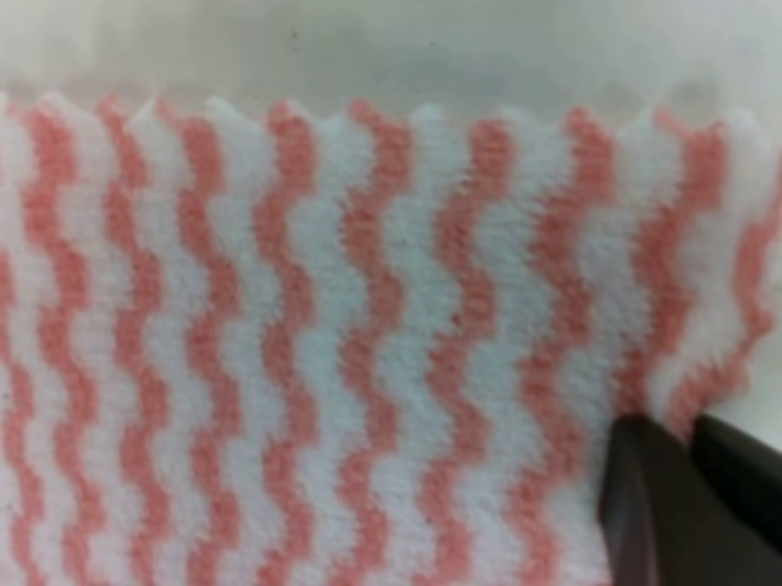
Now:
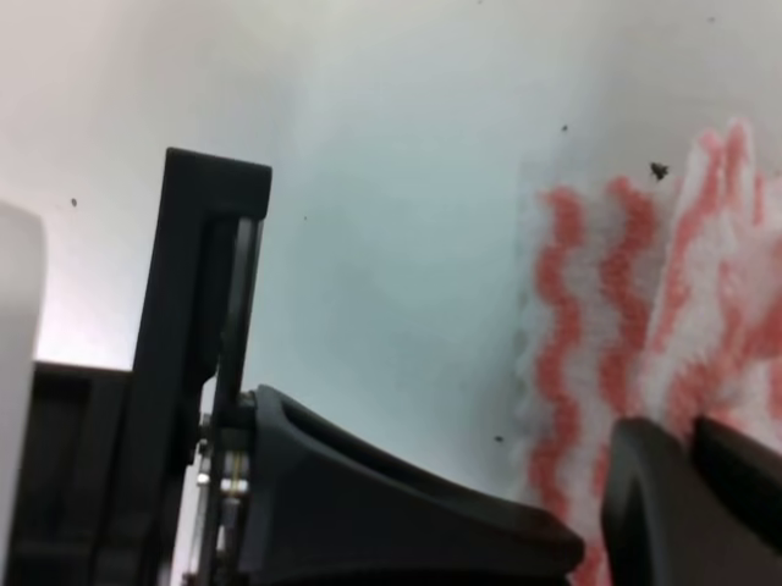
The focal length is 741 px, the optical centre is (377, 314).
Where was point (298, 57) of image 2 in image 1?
out of view
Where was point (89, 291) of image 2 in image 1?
out of view
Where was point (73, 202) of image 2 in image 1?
out of view
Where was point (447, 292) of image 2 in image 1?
out of view
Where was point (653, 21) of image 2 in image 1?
out of view
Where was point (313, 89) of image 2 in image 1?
out of view
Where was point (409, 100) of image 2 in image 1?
out of view
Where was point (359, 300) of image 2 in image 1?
out of view
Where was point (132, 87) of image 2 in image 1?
out of view
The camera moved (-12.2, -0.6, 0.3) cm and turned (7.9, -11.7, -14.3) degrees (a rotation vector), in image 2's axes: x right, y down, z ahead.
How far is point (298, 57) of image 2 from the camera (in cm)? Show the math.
Match in image 1: out of view, so can't triangulate
Depth ≈ 20.3 cm
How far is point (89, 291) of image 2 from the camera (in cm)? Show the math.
Match in image 1: out of view, so can't triangulate
Depth ≈ 24.4 cm
